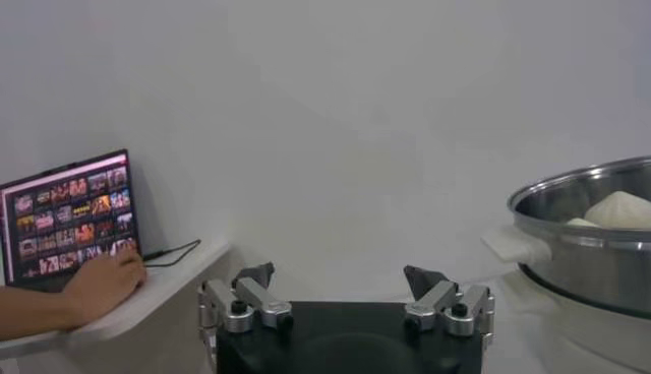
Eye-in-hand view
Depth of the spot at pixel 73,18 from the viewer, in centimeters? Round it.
Roughly 72 centimeters.
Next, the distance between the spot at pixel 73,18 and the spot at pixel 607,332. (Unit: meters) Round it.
My estimate is 1.03 meters.
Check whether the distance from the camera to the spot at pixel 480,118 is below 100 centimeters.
yes
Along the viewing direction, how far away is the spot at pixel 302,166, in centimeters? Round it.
Estimated at 69 centimeters.
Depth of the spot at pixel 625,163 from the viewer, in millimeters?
445 millimeters.
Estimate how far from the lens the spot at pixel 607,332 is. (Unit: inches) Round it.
About 12 inches from the camera.
